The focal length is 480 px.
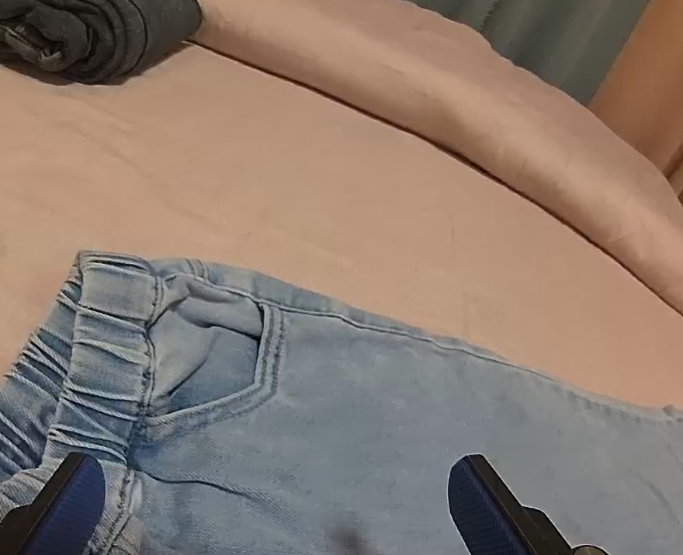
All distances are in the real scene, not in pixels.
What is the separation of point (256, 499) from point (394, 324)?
13.7cm

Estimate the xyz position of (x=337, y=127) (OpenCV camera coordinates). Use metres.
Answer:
(-0.002, -0.157, 0.488)

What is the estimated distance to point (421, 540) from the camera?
0.157 m

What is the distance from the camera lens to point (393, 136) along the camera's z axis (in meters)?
0.546

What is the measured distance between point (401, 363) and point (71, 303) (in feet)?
0.519

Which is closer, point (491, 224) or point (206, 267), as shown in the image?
point (206, 267)

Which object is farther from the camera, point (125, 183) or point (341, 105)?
point (341, 105)

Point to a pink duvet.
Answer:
[438,52]

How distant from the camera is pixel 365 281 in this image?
0.974 feet

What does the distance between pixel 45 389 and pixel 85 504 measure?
2.47 inches

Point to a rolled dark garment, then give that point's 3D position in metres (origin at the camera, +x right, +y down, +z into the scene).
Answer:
(73, 17), at (-0.217, -0.230, 0.320)

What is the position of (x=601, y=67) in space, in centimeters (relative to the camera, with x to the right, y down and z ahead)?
(80.4, -65.0, 121.0)

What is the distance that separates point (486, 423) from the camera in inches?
9.06

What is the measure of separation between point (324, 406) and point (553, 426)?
0.484 feet

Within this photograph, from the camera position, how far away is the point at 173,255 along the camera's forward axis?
0.788 feet

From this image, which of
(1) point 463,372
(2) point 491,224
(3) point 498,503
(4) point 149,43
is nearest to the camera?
(3) point 498,503

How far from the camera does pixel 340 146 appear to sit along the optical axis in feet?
1.472

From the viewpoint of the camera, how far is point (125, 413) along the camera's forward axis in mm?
147

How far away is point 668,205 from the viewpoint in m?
0.862
